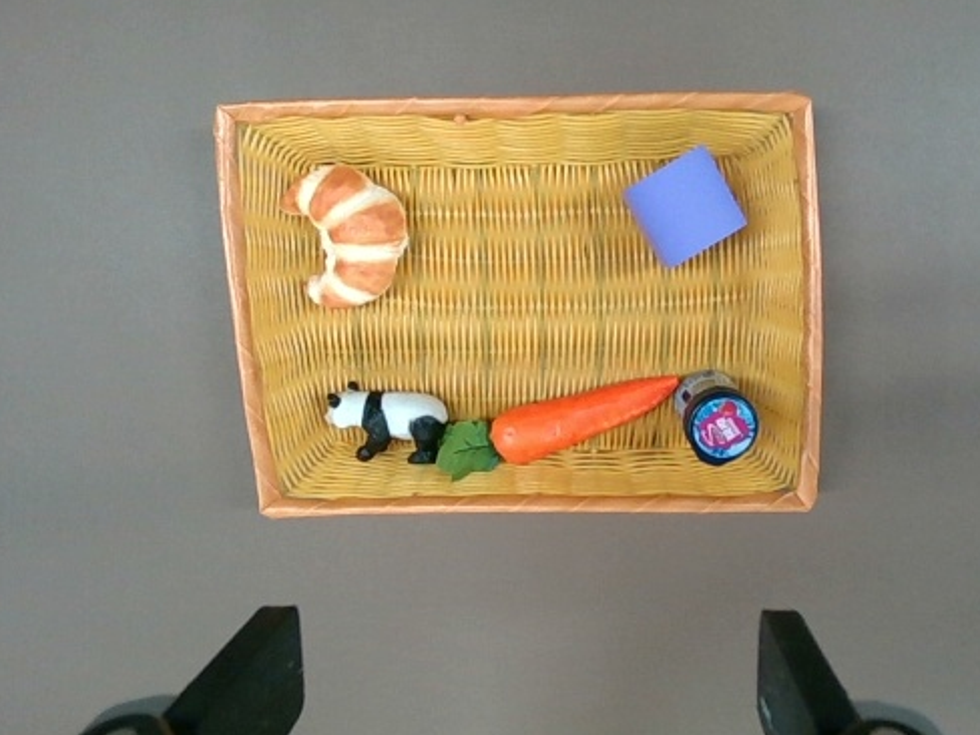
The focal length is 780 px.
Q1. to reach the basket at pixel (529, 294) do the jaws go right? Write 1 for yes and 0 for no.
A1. 0

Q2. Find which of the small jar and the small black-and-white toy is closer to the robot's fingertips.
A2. The small jar

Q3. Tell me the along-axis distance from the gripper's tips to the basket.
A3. 16.8 inches

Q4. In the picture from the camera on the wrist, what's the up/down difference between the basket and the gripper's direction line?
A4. Up 3.0 inches

